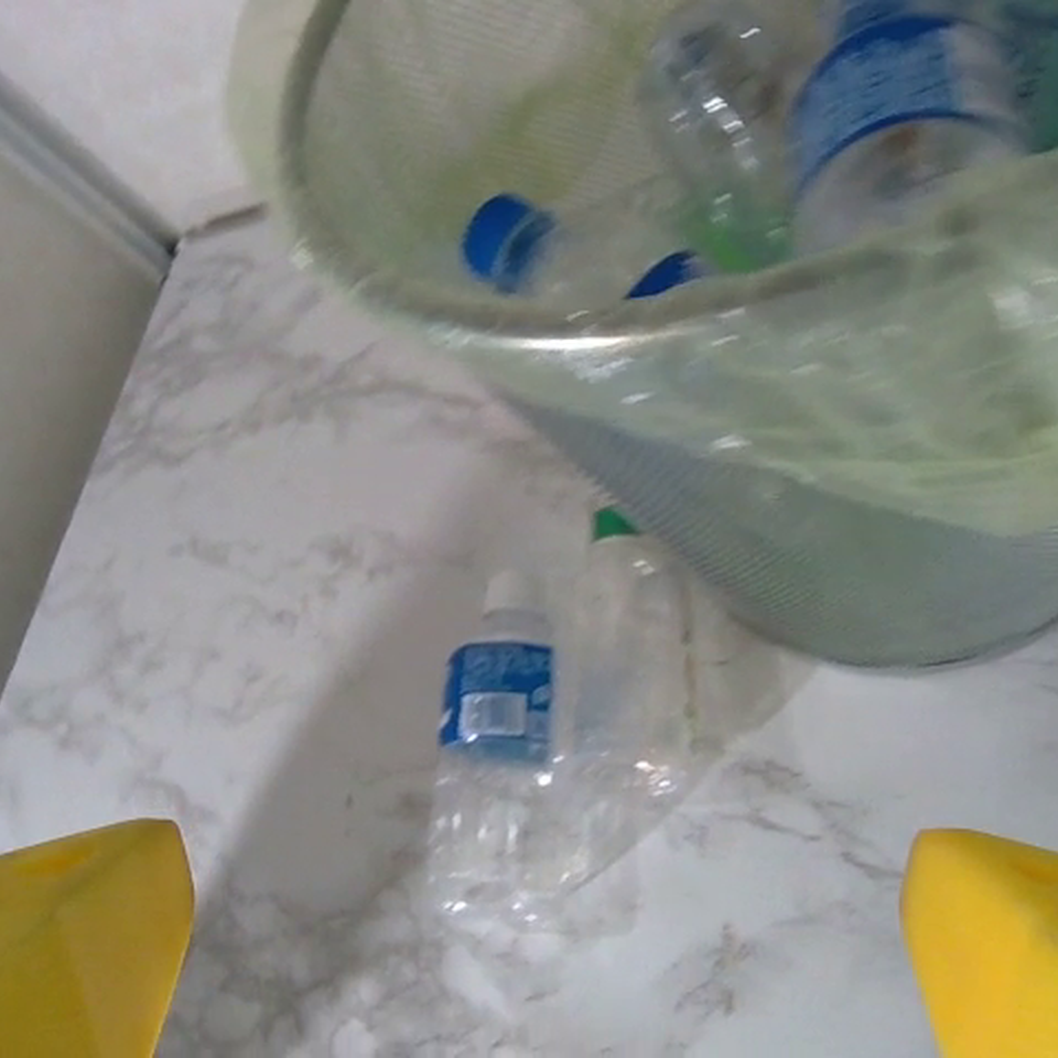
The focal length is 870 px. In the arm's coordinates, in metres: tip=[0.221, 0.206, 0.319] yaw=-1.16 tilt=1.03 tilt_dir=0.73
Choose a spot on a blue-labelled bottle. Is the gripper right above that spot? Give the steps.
Blue-labelled bottle: at (499, 706)
Where the gripper would land: (918, 984)
Error right in the image ≈ -0.148 m
Error up in the image ≈ 0.111 m
Image right, in the arm's axes = (cos(yaw), sin(yaw)) = (cos(-1.16), sin(-1.16)) = (0.399, -0.917)
Image up, in the arm's axes = (-sin(yaw), cos(yaw)) = (0.917, 0.399)
Move = error right · image right + error up · image up = -0.148 · (0.399, -0.917) + 0.111 · (0.917, 0.399) = (0.043, 0.180) m
Target = tip + move = (0.221, 0.206) + (0.043, 0.180) = (0.264, 0.386) m
Length of the move = √(0.043² + 0.180²) = 0.185 m
Lined up (within 0.02 m)? 0.185 ≥ 0.02, so no
